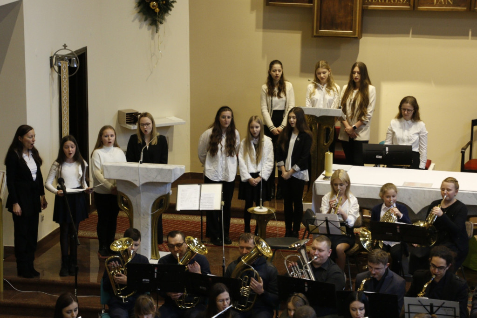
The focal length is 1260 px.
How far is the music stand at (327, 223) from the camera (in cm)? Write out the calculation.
Edges: (309, 228), (345, 229)
Physical size ≈ 34.0 cm
Apparent size = sqrt((345 - 309)^2 + (229 - 228)^2) = 36 px
Distance from the camera = focal length * physical size / apparent size = 1260 * 34.0 / 36 = 1190.0 cm
